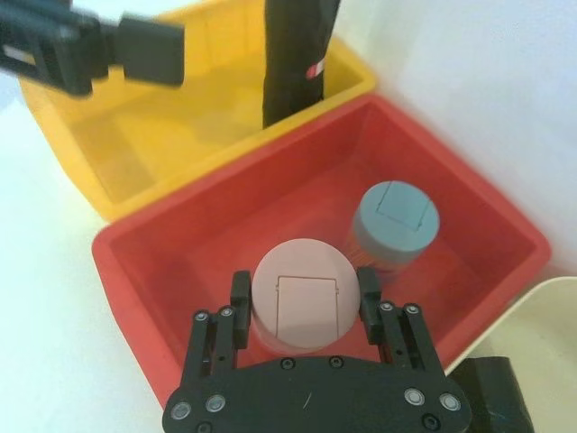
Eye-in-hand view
distance camera the spot at (471, 295)
(in centimetres) About 26.9 cm
which is deeper the pink-lidded container at pixel (303, 303) or the grey-lidded container at pixel (397, 216) The grey-lidded container
The spot at (137, 308) and the spot at (123, 179): which one is nearer to the camera? The spot at (137, 308)
Which is farther away in this picture, the spot at (398, 140) or the spot at (351, 229)? The spot at (398, 140)
Need depth of the spot at (482, 234) from the camera. (in centimetres) About 26.0 cm
